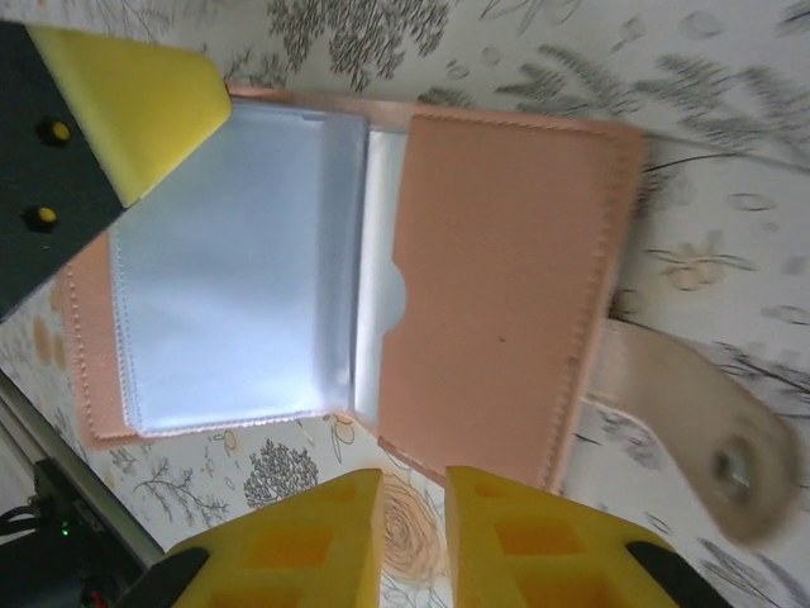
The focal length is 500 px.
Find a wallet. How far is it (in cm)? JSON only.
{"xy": [434, 297], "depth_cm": 13.3}
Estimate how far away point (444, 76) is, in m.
0.136
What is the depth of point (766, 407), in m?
0.099
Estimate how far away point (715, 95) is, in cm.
9.8
